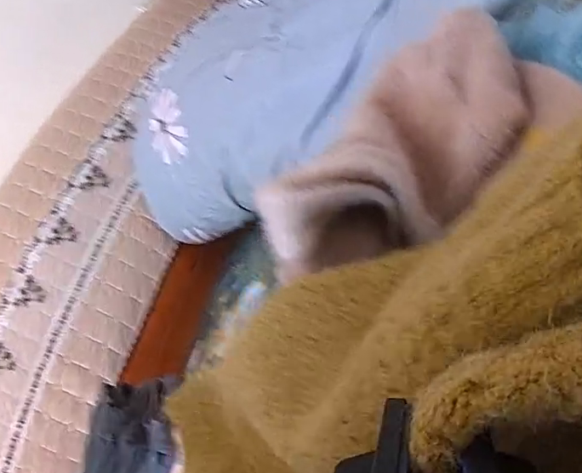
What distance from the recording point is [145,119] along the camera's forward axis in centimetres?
117.3

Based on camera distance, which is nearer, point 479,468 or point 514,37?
point 479,468

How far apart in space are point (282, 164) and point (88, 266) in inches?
22.63

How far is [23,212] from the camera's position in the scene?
45.94 inches

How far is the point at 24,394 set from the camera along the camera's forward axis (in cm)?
97.3

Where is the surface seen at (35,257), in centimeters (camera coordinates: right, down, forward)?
(-60.3, 3.6, 111.7)

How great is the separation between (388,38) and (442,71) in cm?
33.8

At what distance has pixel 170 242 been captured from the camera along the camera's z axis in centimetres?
125.2

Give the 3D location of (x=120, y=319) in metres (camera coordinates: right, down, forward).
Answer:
(-0.392, 0.176, 1.131)

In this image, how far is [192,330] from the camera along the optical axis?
47.49 inches

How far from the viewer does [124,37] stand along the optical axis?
5.006 feet

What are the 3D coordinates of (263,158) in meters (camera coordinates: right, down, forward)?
(-0.049, -0.129, 0.872)

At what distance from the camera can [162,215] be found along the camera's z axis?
3.951ft

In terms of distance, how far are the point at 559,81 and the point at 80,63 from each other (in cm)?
162.8

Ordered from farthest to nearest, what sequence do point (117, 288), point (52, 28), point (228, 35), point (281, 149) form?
1. point (52, 28)
2. point (117, 288)
3. point (228, 35)
4. point (281, 149)

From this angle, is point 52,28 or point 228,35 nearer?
point 228,35

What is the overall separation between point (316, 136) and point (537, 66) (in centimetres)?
45.5

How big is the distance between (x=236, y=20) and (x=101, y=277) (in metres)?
0.622

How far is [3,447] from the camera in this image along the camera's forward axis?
90.7 cm

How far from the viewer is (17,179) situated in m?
1.211

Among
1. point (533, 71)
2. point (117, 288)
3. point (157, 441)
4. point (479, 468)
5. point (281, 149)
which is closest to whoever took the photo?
point (479, 468)

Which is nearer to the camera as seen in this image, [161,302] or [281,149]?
[281,149]

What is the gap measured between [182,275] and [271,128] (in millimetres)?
523
